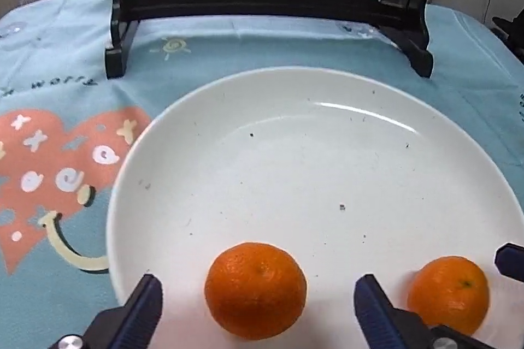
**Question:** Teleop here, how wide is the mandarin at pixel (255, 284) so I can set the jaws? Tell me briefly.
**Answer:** For the mandarin at pixel (255, 284), the width is 4.4 cm.

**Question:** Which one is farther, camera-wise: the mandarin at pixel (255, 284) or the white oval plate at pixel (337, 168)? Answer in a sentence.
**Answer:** Between the white oval plate at pixel (337, 168) and the mandarin at pixel (255, 284), the one that lies farther from the camera is the white oval plate.

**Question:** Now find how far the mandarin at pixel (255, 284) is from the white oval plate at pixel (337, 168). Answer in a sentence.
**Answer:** The 3D distance between the white oval plate at pixel (337, 168) and the mandarin at pixel (255, 284) comes to 12.1 cm.

